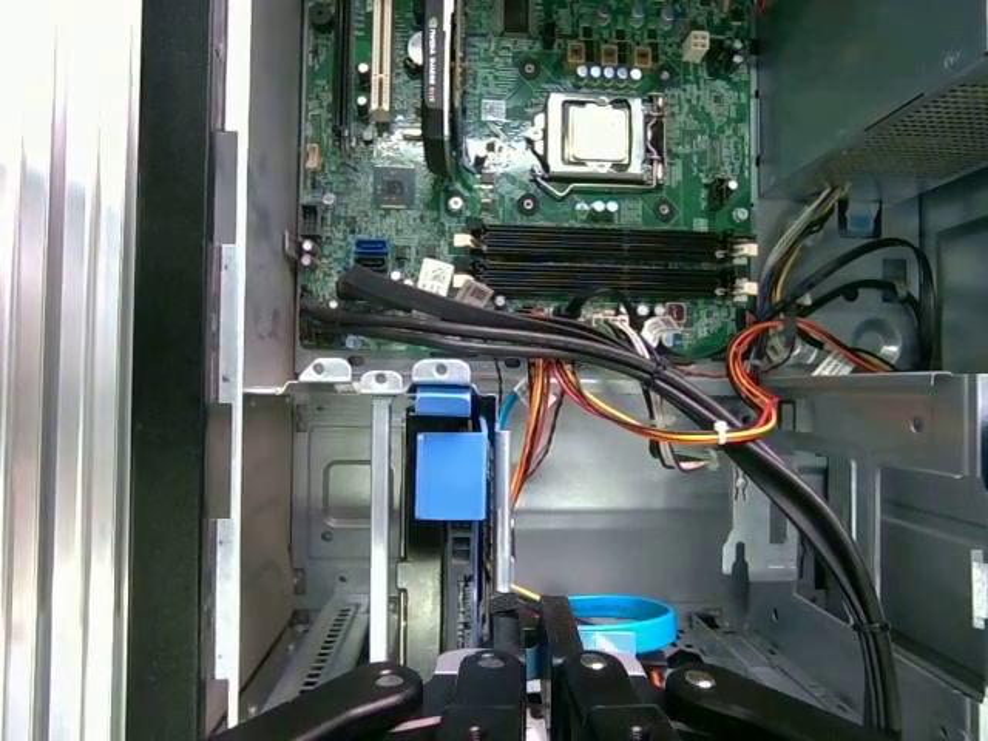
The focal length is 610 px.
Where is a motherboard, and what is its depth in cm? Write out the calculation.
Position in the image: (513, 155)
Opposite edges: (301, 177), (751, 177)
Apparent span = 751 − 301 = 450 px
True span ≈ 24.7 cm
Depth = focal length × true span ÷ apparent span = 610 × 24.7 ÷ 450 = 33.5 cm
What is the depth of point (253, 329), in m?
0.25
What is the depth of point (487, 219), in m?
0.33
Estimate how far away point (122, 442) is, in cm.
32.9
